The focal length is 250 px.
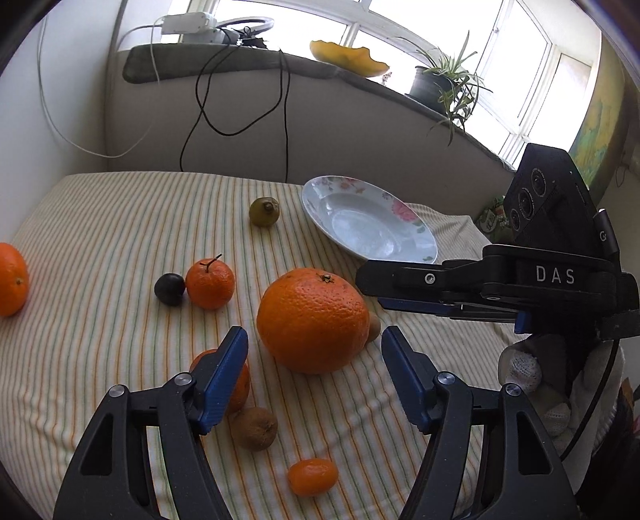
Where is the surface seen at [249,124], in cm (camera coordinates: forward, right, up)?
(41.3, -12.9, 27.8)

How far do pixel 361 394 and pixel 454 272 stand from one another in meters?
0.113

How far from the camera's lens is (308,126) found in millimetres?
450

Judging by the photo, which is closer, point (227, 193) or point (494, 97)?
point (227, 193)

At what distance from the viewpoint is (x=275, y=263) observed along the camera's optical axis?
0.225 m

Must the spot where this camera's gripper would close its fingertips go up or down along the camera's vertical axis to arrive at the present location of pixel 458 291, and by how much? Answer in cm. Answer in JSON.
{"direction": "up", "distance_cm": 2.4}

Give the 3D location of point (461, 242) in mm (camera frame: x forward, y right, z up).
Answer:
(392, 266, 43)

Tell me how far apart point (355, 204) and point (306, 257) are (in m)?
0.128

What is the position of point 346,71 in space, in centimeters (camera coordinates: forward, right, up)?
(37.2, 6.1, 38.4)

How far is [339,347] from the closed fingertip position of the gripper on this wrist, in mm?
17

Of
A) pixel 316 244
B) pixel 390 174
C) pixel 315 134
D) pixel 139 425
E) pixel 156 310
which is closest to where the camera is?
pixel 139 425

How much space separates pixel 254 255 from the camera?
0.736ft

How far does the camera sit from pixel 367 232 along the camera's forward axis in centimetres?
30.1

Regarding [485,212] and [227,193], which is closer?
[227,193]

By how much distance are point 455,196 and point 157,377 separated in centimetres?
84.9

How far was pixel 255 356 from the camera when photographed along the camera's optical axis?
15.6cm

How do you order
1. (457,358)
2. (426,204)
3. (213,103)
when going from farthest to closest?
(426,204) > (213,103) > (457,358)

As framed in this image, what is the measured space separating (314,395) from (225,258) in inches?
5.42

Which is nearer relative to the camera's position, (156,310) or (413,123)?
(156,310)

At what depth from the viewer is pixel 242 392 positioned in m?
0.115

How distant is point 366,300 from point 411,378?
0.152 m

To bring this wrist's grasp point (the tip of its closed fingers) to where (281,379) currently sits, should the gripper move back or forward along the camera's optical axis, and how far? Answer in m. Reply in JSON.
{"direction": "forward", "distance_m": 0.020}

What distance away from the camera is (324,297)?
5.36 inches

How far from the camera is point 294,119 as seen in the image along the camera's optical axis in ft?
1.414

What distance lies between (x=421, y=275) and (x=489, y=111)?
6.405 feet

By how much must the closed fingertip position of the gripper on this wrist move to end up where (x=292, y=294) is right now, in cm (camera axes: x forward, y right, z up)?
(0.7, -1.3, 1.9)

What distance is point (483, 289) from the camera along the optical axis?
2.84 inches
